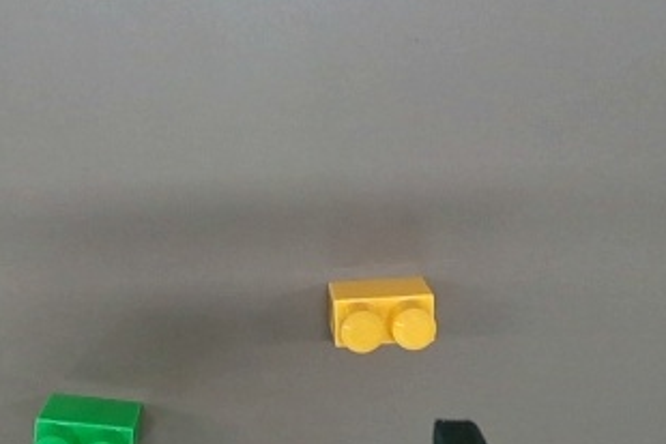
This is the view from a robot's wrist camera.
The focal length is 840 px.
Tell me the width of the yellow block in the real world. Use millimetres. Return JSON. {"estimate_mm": 42}
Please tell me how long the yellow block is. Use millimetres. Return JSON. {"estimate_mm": 64}
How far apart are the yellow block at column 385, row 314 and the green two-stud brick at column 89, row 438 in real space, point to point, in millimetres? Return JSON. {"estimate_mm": 203}
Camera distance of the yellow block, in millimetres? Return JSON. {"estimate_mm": 514}
